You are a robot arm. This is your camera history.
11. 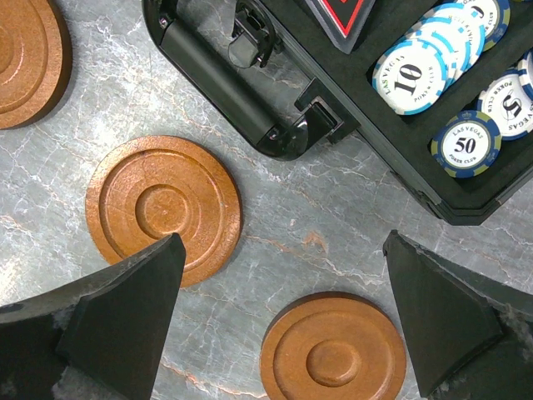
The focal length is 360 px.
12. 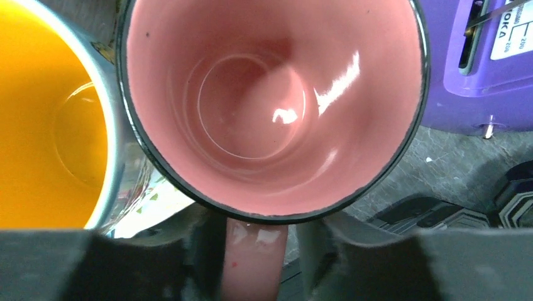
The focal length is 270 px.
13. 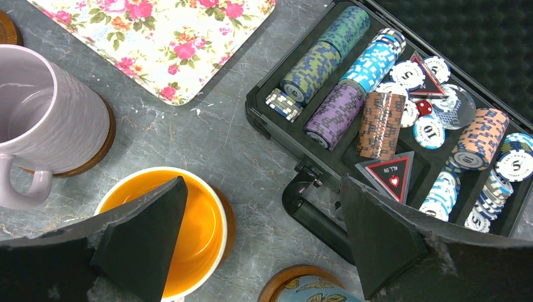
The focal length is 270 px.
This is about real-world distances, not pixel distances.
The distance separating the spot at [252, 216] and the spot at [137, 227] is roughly 9.1 inches.
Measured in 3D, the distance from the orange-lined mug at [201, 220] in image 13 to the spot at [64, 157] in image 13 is 5.7 inches.
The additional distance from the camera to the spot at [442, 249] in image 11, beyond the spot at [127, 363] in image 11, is 6.1 inches.
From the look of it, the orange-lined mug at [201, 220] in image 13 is 11.6 inches from the camera.
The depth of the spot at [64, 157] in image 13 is 10.0 inches.
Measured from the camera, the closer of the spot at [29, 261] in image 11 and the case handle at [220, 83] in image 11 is the case handle at [220, 83] in image 11.
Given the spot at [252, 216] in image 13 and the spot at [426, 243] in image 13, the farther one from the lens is the spot at [252, 216] in image 13.
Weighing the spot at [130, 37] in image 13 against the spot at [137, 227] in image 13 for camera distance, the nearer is the spot at [137, 227] in image 13.
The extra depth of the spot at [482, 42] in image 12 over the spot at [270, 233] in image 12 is 1.7 inches.
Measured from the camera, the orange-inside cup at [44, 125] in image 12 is 6.1 inches away.
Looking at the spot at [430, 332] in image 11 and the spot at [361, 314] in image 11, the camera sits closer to the spot at [430, 332] in image 11.
